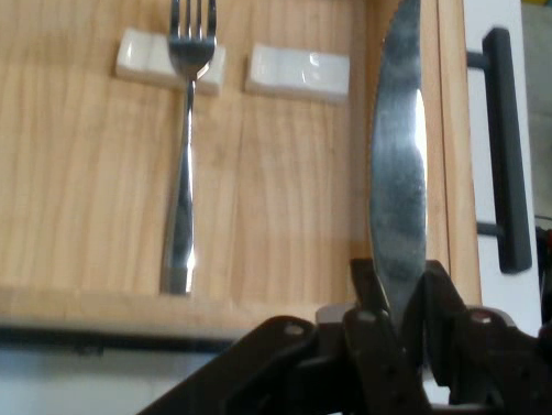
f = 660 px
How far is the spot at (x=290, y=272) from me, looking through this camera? 449 mm
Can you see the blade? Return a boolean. True
